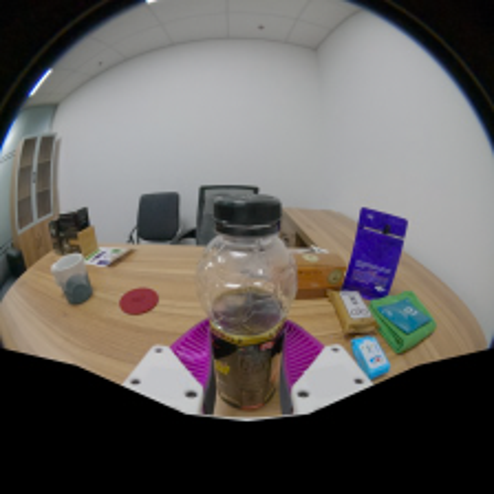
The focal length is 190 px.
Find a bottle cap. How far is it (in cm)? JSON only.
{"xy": [221, 203], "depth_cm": 9.0}
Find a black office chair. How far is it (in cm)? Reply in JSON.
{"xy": [157, 217], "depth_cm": 140.8}
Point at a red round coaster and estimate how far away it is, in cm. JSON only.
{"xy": [140, 298], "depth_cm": 35.1}
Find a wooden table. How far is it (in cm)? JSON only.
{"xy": [133, 320], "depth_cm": 28.9}
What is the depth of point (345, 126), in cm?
110.3
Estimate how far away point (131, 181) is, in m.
1.555
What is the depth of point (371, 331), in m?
0.271
